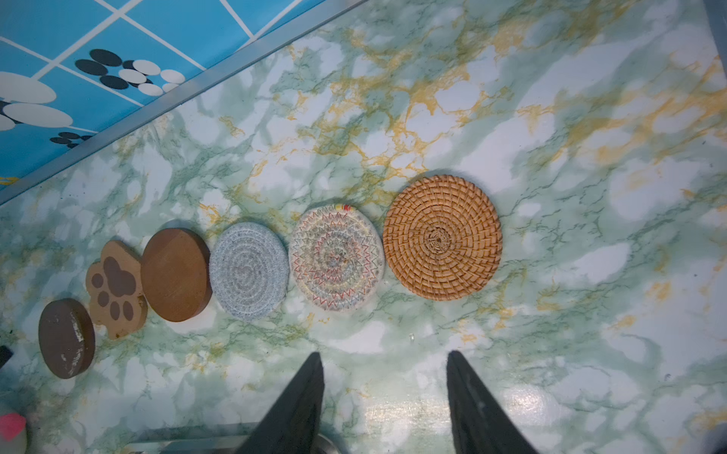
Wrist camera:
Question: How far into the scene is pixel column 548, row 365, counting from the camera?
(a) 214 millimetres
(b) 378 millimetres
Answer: a

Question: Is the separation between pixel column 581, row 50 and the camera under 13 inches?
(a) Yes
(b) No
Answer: a

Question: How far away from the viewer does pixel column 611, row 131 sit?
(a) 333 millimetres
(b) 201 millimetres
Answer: b

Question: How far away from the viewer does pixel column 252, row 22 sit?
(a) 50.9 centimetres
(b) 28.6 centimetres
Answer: b

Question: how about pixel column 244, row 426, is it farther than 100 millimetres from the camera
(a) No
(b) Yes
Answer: b

